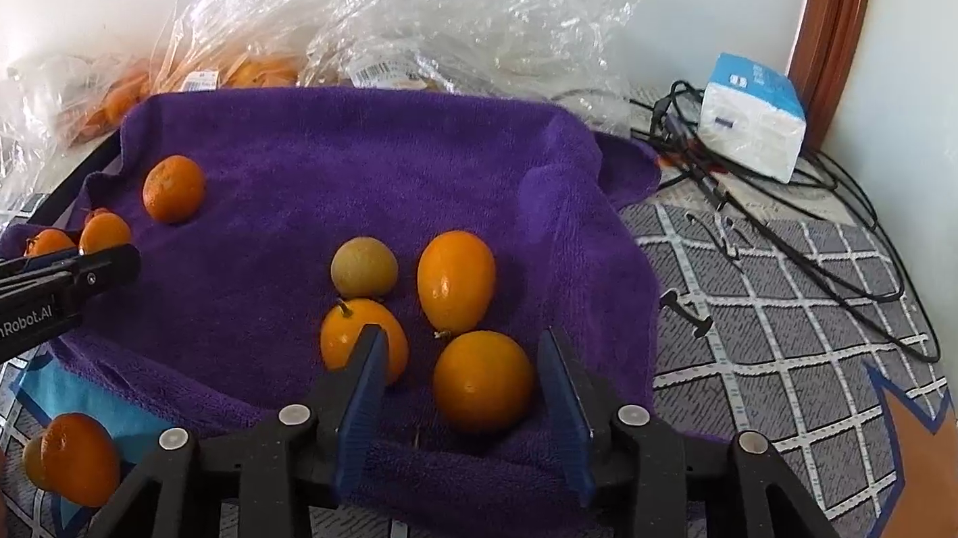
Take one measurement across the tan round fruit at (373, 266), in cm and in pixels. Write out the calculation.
True span ≈ 2.8 cm
Edge pixels: (331, 269), (398, 265)
Span in the image = √((398 - 331)² + (269 - 265)²) = 67 px
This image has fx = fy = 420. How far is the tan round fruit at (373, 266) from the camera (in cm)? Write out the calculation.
Distance from the camera = focal length · true span / span in the image = 420 · 2.8 / 67 = 17.6 cm
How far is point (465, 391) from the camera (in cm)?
11.7
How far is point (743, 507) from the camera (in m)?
0.047
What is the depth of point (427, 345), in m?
0.157
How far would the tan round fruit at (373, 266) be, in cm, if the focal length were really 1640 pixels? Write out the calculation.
Distance from the camera = focal length · true span / span in the image = 1640 · 2.8 / 67 = 68.5 cm
